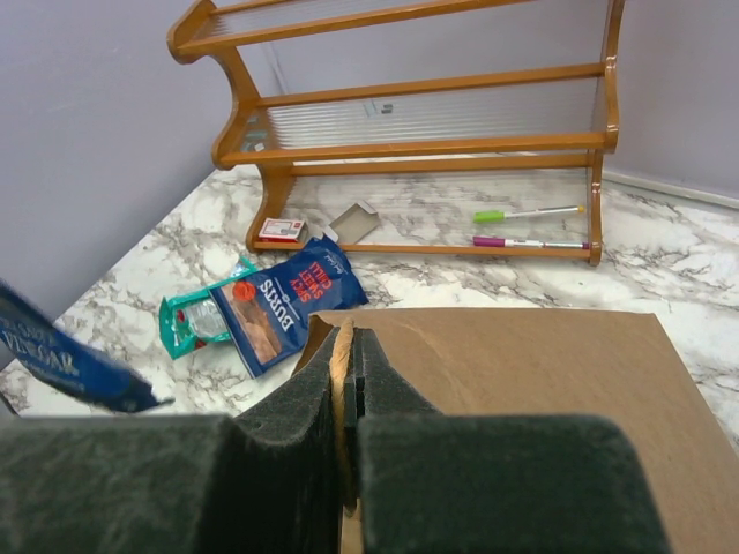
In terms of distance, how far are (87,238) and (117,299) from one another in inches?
5.32

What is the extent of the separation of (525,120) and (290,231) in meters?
0.363

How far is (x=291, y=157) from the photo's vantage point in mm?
574

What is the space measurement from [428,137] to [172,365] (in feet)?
1.511

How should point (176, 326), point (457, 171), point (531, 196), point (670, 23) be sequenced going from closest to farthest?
point (670, 23) → point (176, 326) → point (531, 196) → point (457, 171)

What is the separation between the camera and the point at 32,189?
0.694 metres

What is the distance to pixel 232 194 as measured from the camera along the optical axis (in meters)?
0.831

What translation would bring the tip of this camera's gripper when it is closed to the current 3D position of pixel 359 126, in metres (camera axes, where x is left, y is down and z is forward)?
(0.009, -0.218, 0.446)

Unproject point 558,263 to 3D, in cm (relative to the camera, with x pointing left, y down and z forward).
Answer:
(-23.3, -1.9, 56.6)

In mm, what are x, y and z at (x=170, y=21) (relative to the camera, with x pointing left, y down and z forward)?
(340, -436, 759)

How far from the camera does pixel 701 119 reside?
52.1cm

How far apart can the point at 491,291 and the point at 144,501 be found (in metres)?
0.562

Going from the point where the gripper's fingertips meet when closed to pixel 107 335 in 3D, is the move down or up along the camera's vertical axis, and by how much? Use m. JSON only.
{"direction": "down", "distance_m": 0.069}

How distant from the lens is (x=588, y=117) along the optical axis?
561 mm

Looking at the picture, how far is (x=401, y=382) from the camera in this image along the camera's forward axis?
0.095m

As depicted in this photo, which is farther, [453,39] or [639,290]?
[453,39]

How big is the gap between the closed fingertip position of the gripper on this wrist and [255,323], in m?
0.472

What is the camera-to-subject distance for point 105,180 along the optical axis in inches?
30.34

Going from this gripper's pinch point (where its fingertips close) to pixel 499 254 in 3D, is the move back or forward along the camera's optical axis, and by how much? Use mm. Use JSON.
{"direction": "forward", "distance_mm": 419}

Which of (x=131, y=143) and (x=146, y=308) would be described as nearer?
(x=146, y=308)

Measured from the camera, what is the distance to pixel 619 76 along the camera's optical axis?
54.1cm

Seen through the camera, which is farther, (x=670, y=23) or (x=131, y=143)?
(x=131, y=143)

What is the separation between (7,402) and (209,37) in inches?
23.88

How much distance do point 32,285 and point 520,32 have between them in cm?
83.2

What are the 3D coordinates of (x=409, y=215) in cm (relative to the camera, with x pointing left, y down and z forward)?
(-5.6, -9.5, 68.1)

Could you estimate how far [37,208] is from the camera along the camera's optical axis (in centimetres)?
70.9

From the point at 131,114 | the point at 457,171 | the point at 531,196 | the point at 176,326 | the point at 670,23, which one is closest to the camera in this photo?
the point at 670,23
